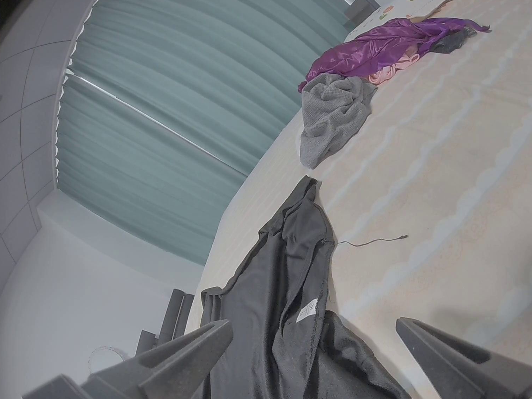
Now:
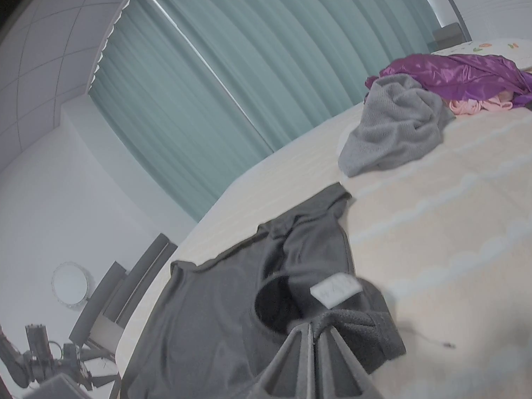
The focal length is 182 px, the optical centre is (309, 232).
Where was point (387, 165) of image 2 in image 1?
[336, 148]
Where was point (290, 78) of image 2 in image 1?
[237, 105]
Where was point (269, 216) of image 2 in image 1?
[264, 222]
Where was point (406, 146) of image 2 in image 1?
[342, 128]
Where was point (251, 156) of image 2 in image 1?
[229, 188]
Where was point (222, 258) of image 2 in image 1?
[240, 272]
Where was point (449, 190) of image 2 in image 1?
[379, 146]
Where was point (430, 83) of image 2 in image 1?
[346, 70]
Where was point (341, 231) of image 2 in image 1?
[317, 207]
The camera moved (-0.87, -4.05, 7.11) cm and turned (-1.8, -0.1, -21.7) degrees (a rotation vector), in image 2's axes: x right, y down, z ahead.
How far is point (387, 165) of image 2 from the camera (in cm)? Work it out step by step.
Match in image 1: (336, 148)
Lens distortion: too large to triangulate
Depth by eye: about 25.2 cm
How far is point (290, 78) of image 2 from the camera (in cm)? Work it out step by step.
Match in image 1: (237, 105)
Lens distortion: too large to triangulate
Depth by eye: about 111.4 cm
